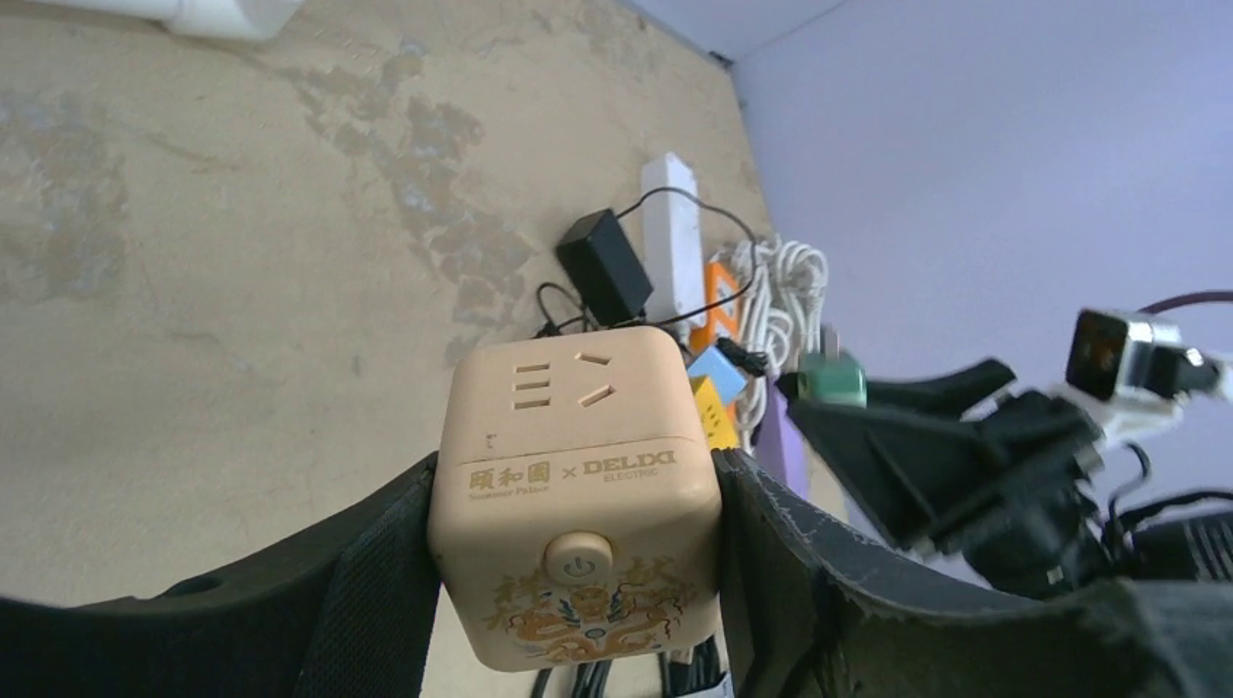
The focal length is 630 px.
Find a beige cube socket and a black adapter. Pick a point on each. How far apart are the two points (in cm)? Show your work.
Beige cube socket: pixel (576, 487), depth ≈ 11.6 cm
Black adapter: pixel (605, 272), depth ≈ 43.4 cm
Difference in the image plane ≈ 8.1 cm
Depth difference = 43.4 - 11.6 = 31.8 cm
Straight-line distance = √(difference in the image plane² + depth difference²) = √(8.1² + 31.8²) = 32.8 cm
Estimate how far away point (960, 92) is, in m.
0.737
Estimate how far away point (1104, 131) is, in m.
0.664
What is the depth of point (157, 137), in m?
0.253
